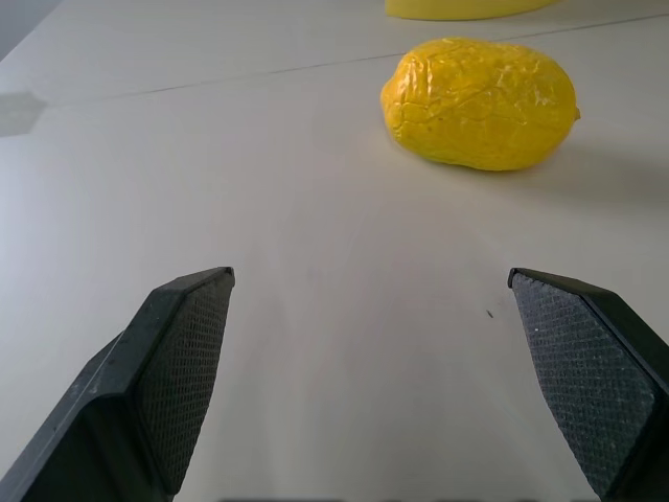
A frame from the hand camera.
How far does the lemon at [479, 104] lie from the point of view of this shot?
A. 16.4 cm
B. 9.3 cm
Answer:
A. 16.4 cm
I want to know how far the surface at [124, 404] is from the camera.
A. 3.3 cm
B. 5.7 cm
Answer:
B. 5.7 cm
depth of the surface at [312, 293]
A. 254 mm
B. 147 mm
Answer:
B. 147 mm
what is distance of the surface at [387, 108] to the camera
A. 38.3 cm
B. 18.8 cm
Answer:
B. 18.8 cm
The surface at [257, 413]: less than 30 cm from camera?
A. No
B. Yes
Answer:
B. Yes
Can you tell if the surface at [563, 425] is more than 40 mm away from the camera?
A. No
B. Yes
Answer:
B. Yes
